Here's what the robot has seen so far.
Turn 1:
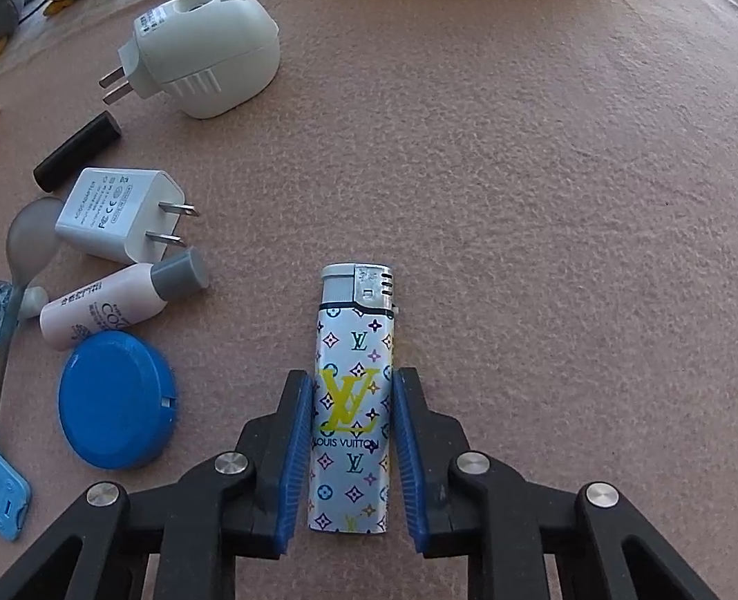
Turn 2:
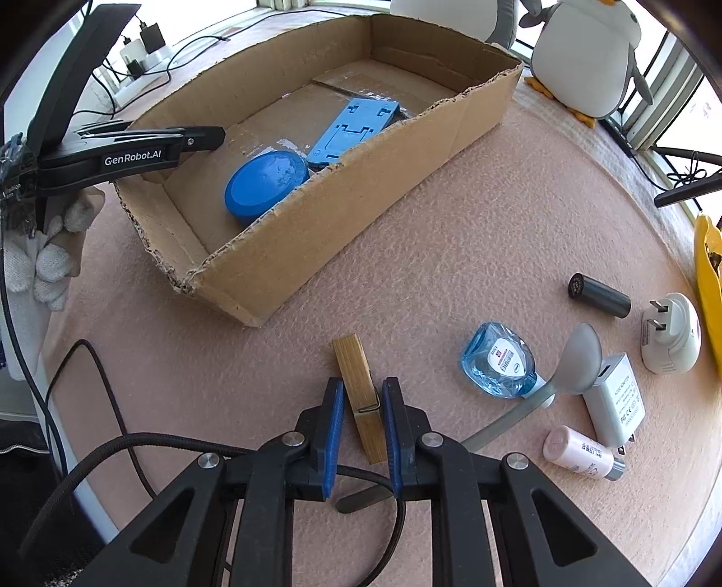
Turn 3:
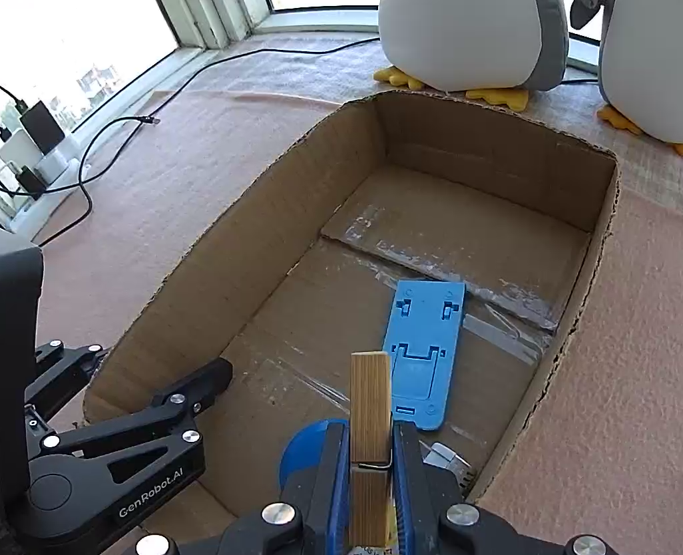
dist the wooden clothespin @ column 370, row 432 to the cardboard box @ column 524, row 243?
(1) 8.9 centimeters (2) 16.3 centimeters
2
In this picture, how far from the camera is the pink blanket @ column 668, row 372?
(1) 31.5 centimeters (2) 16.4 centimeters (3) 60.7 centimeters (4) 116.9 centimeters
2
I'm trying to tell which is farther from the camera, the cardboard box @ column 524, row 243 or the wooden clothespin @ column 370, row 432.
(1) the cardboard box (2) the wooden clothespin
1
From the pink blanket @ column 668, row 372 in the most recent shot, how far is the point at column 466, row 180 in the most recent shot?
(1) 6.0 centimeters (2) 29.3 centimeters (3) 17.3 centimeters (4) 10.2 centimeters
3
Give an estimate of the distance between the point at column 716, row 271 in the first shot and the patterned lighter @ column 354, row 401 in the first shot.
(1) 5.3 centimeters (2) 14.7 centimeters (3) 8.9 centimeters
2
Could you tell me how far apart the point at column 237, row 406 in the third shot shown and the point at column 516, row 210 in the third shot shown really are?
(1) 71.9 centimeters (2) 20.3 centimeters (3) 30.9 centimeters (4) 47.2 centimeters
2
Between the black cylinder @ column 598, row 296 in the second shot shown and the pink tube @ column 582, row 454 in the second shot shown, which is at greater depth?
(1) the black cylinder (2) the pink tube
1
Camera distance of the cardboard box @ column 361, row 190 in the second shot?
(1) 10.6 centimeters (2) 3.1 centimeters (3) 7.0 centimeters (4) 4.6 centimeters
1
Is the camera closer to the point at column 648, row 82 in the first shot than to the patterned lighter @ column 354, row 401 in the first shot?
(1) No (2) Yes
1
